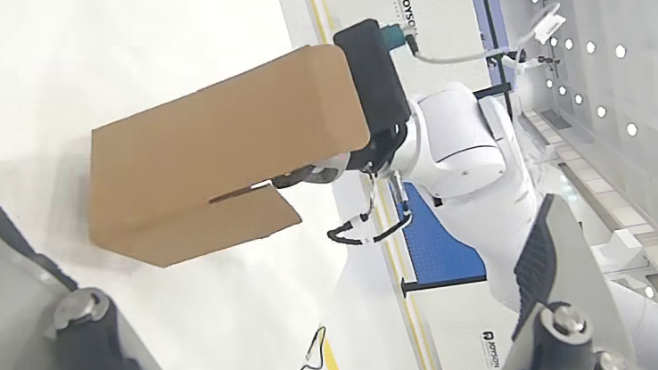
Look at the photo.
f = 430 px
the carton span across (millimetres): 114
